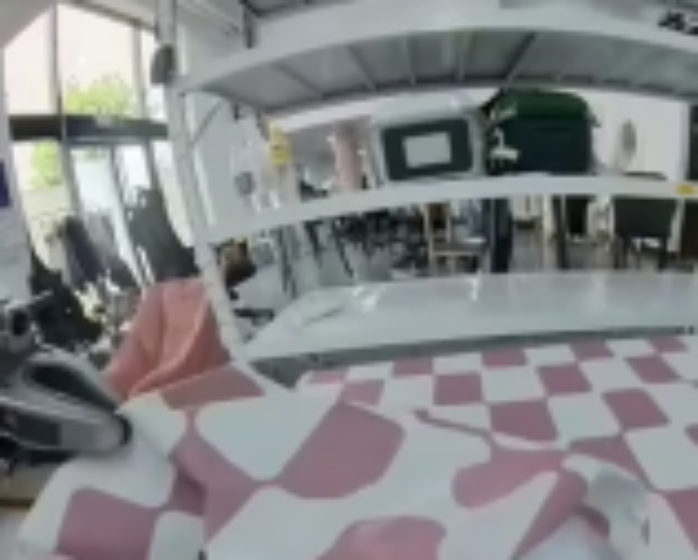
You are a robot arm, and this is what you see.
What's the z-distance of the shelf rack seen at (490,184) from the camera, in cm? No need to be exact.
approximately 90 cm
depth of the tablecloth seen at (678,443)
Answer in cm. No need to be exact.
approximately 22 cm
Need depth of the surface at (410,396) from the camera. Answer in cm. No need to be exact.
approximately 45 cm
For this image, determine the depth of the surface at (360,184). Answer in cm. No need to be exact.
approximately 148 cm
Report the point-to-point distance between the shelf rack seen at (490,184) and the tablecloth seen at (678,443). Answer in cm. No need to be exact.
approximately 79 cm
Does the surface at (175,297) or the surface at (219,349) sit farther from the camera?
the surface at (175,297)
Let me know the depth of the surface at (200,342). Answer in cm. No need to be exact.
approximately 155 cm
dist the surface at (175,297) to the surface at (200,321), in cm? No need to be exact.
approximately 42 cm
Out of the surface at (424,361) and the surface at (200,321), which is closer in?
the surface at (424,361)
